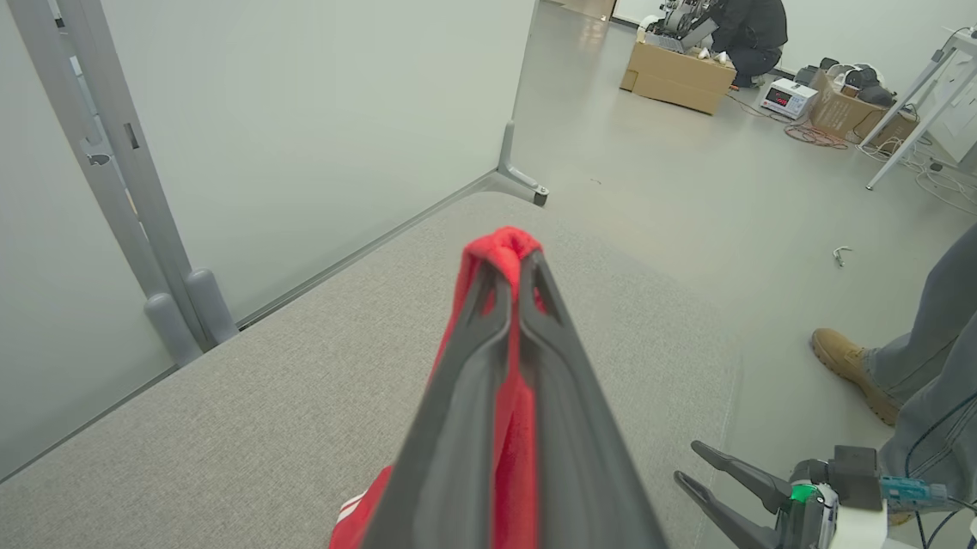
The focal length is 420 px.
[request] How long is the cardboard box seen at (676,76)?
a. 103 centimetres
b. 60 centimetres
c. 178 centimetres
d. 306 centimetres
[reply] b.
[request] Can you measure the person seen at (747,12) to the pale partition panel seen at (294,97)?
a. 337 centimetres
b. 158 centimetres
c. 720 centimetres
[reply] a.
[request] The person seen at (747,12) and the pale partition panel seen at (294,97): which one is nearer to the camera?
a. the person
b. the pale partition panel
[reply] b.
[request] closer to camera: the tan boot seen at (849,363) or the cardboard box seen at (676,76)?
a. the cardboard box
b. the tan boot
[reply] b.
